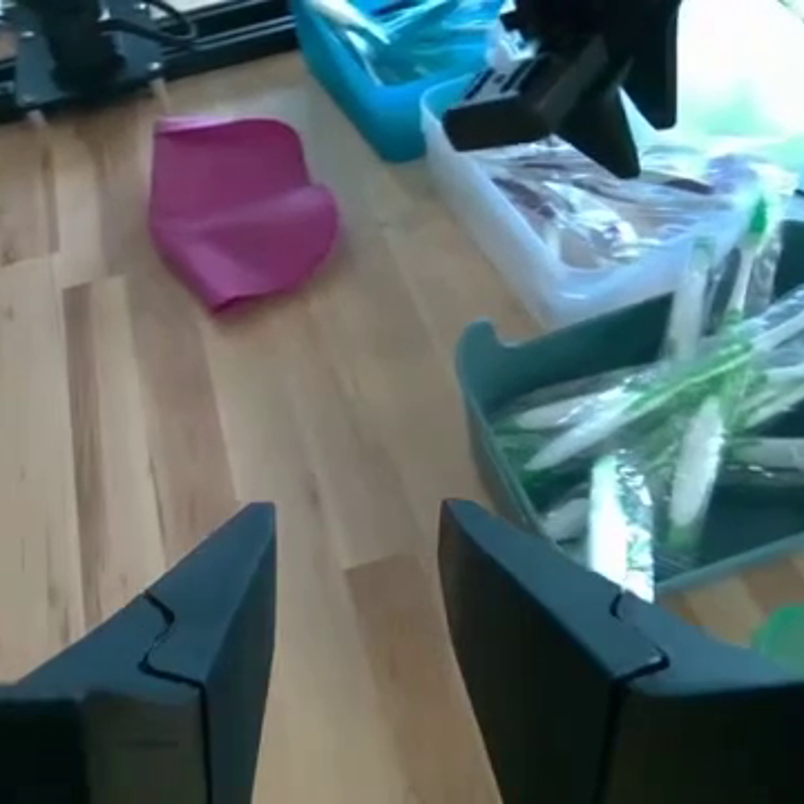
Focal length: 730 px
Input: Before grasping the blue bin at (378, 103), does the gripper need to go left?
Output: No.
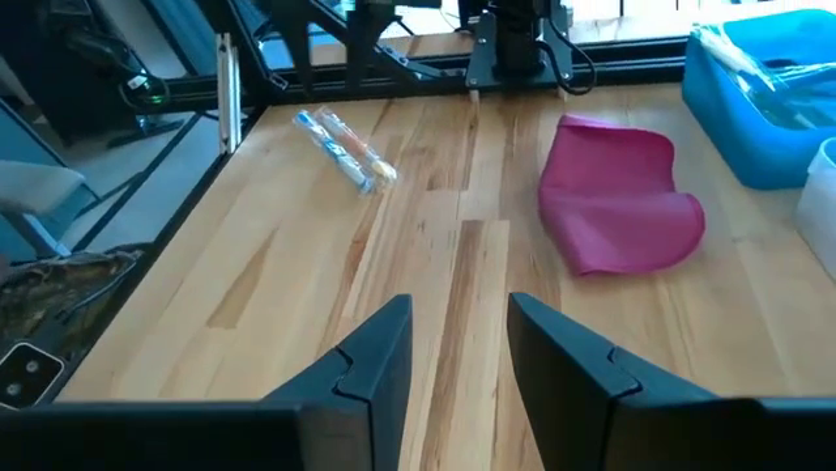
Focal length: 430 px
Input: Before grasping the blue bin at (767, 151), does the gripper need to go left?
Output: No.
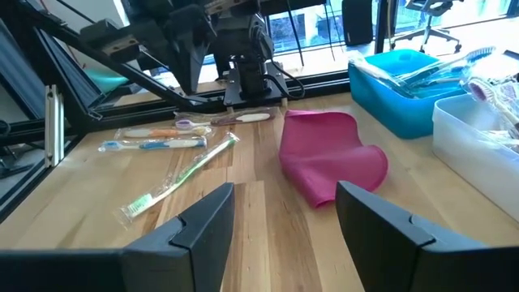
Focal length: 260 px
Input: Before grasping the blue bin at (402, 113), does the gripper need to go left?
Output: No.
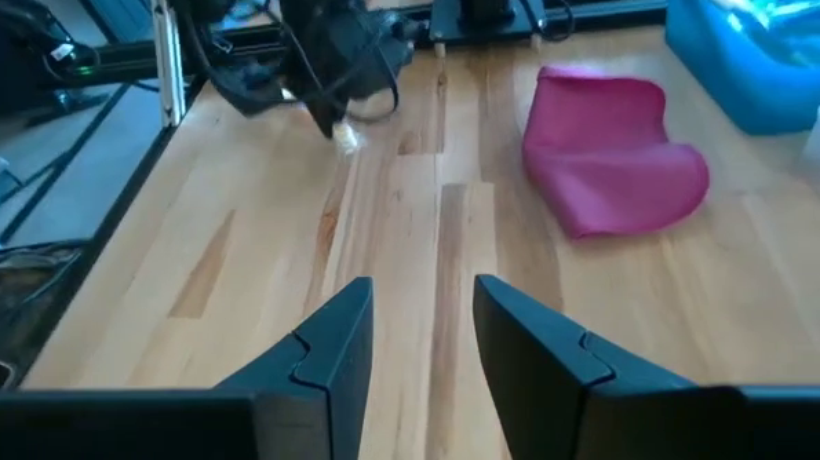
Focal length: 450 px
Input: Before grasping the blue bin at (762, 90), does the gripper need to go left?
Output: No.
